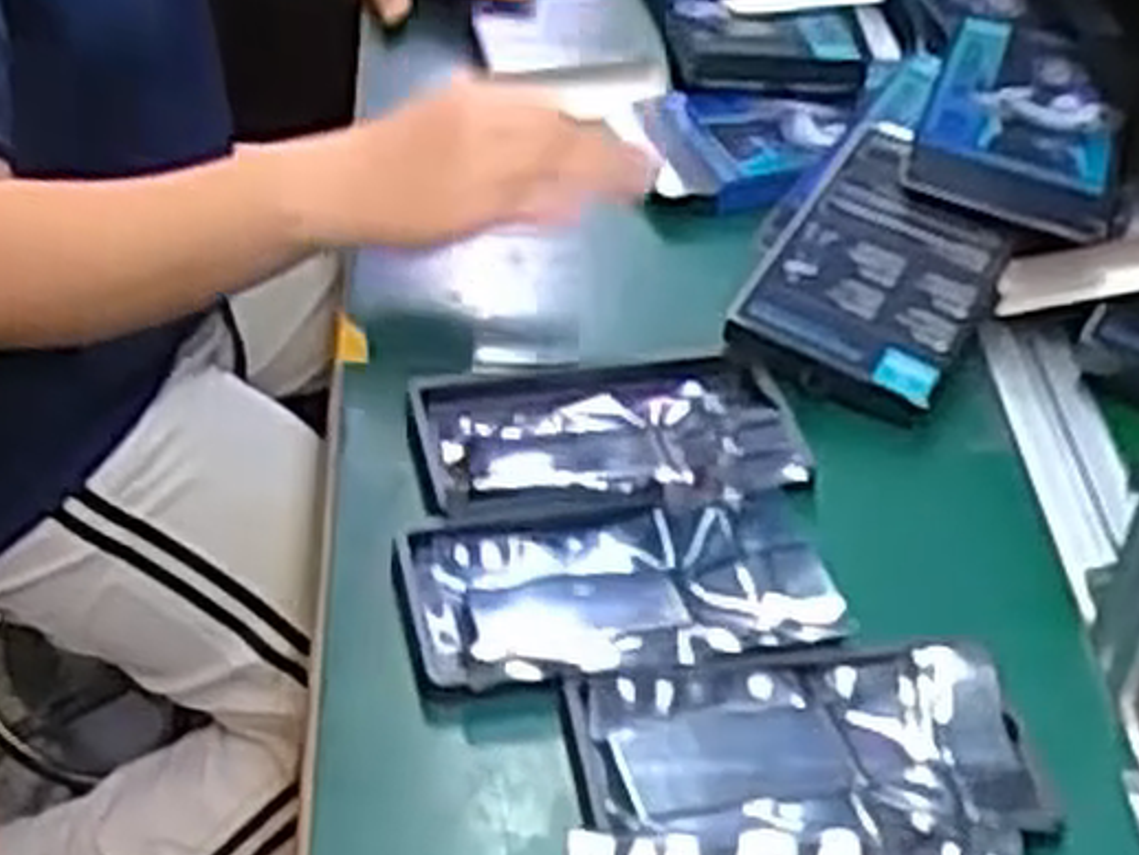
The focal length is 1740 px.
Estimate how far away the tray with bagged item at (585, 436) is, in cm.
74.6
